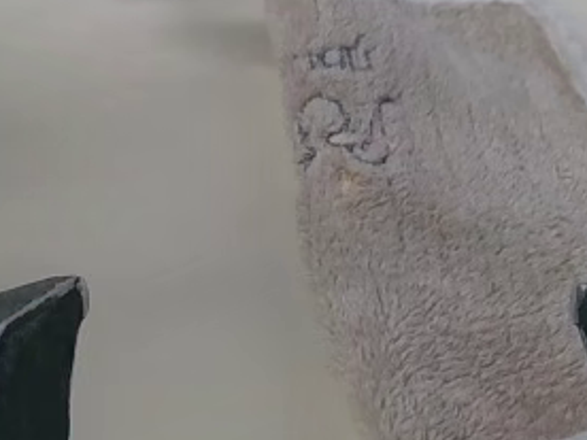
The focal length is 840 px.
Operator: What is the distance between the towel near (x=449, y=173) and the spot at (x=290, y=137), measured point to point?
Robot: 4.9 cm
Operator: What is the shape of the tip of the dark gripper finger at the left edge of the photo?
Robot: Blunt and tapered
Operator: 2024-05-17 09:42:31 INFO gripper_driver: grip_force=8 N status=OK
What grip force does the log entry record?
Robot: The log entry records a grip force of 8 N.
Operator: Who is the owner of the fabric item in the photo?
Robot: The photo does not allow me to determine who owns it.
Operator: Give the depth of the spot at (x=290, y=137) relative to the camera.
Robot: 25.7 cm
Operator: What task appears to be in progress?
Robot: The gripper appears to be positioned to handle a piece of cloth, although the exact task is not certain.
